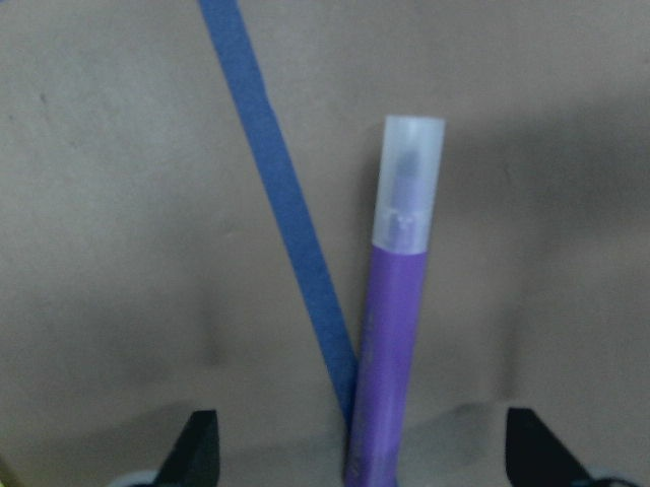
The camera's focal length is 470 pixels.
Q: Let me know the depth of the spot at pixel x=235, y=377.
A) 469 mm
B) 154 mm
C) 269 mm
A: B
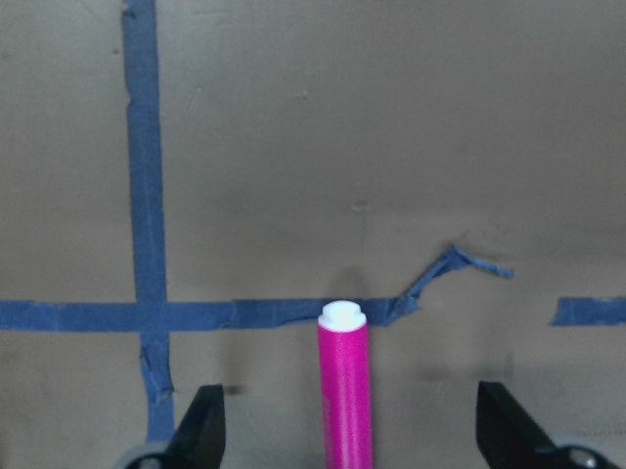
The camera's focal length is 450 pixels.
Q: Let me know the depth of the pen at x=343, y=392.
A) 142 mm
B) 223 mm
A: A
